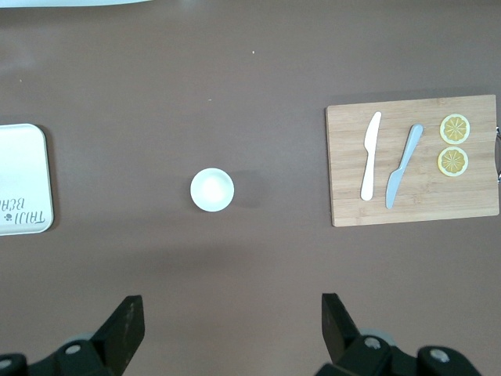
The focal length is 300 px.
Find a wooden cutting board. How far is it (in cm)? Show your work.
Location: (428, 195)
Edge pixels: (409, 100), (418, 220)
Size in pixels = √((418 − 409)² + (220 − 100)²) = 120 px
Physical size ≈ 23.6 cm
Distance from the camera = focal length × physical size / size in pixels = 300 × 23.6 / 120 = 59.0 cm
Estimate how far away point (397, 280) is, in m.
0.62
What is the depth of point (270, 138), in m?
0.60
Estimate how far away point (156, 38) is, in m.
0.60
